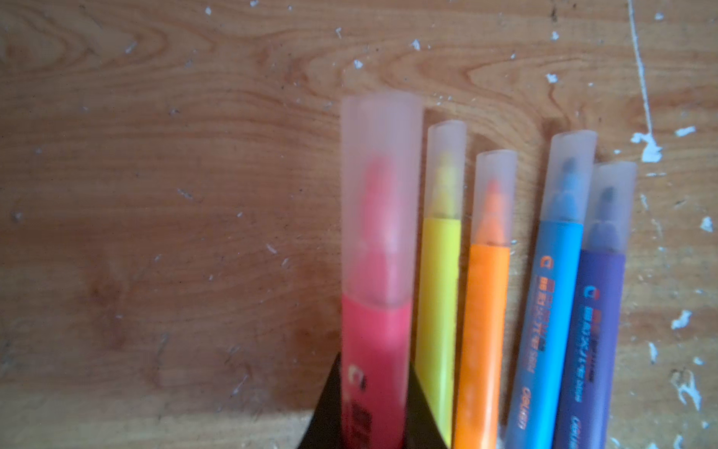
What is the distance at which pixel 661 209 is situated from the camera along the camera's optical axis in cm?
11.7

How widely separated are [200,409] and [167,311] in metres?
0.04

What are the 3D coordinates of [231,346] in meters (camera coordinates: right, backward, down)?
(-0.051, -0.108, 0.046)

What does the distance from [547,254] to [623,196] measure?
39 millimetres

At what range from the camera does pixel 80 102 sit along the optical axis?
0.10 m

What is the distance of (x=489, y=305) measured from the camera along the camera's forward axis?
10.0cm

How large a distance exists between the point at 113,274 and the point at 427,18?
0.16 m

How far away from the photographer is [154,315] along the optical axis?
0.349 feet

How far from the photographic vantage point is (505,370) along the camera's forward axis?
113 mm

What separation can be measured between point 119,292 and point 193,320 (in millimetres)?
30

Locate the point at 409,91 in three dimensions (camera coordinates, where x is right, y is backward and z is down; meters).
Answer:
(0.022, -0.110, -0.054)

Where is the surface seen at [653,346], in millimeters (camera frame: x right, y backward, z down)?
(138, -118, 53)

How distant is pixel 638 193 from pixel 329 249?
14.6 cm

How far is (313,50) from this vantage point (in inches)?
4.26

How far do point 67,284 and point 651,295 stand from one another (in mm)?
250

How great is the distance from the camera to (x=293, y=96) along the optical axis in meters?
0.11

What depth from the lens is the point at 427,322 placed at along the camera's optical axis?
0.10 m

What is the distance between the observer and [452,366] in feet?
0.33
